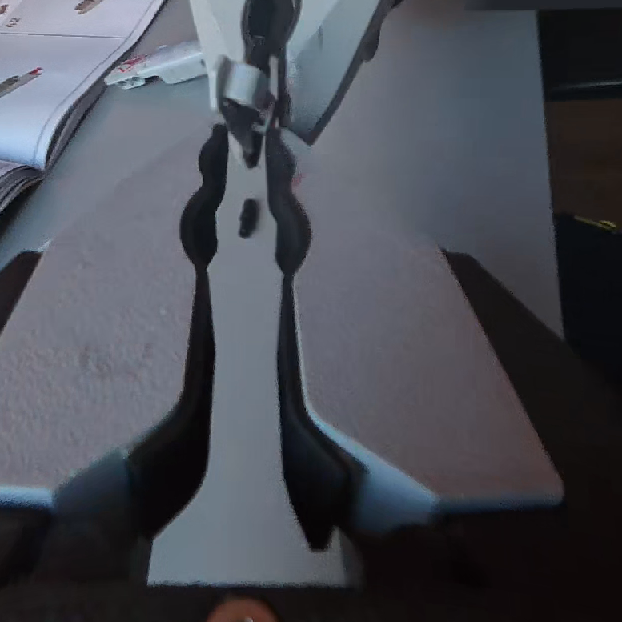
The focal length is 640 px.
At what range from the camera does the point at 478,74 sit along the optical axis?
266 mm

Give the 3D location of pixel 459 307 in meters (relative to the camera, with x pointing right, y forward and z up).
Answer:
(0.019, 0.090, 0.001)

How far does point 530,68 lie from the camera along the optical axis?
0.263 meters

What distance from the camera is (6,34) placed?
1.136 ft

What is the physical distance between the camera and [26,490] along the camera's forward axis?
0.066 meters

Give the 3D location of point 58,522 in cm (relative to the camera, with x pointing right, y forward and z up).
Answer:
(-2.5, 6.6, -2.0)

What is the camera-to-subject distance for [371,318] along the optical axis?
87 millimetres

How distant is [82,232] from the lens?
0.315 ft

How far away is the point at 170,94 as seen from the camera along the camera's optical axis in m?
0.295

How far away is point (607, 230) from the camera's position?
430mm

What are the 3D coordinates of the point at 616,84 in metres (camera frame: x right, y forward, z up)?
(0.167, 0.354, 0.127)

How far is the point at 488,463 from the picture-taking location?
2.87 inches
